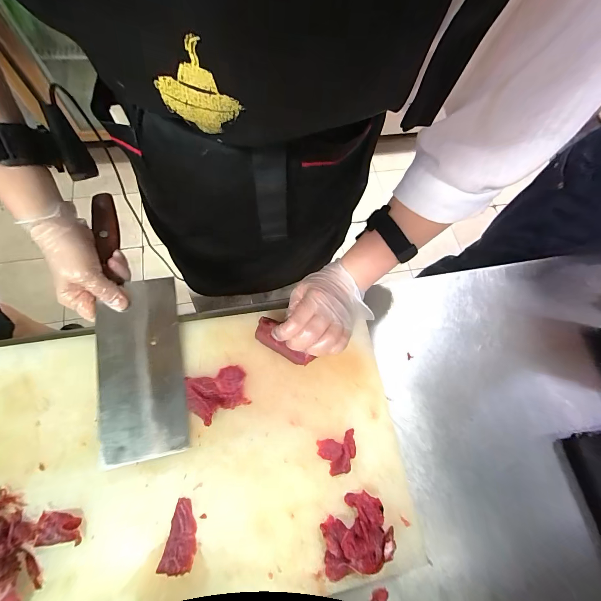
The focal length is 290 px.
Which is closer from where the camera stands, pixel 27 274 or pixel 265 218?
pixel 265 218

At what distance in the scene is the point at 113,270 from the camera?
344mm

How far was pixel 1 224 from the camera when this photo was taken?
3.946ft

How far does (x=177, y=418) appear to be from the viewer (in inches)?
12.63

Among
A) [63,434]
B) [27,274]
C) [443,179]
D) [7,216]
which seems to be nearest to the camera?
[443,179]

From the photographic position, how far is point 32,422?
309 millimetres

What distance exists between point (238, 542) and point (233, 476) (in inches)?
2.32

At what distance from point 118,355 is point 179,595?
24.0cm

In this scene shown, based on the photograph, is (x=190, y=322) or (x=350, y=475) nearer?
(x=350, y=475)

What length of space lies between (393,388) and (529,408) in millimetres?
186

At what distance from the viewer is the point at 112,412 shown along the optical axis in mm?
309

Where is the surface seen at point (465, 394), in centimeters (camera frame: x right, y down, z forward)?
(23.3, 13.3, 41.0)

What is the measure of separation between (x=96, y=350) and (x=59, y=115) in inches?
10.00

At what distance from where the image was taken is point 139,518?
29.0cm

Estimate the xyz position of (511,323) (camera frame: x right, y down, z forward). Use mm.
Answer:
(333, 37, 456)

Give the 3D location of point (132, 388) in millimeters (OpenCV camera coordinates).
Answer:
(-186, 98, 321)

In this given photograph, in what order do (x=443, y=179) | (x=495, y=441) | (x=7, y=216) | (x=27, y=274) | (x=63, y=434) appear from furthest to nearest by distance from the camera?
(x=7, y=216)
(x=27, y=274)
(x=495, y=441)
(x=63, y=434)
(x=443, y=179)

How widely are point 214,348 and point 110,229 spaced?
0.650 ft

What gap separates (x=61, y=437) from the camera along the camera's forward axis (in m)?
0.307

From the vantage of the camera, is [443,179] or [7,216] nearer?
[443,179]

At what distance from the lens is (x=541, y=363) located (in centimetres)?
43.3

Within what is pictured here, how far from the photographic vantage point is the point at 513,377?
1.378 feet

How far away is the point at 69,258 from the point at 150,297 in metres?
0.088
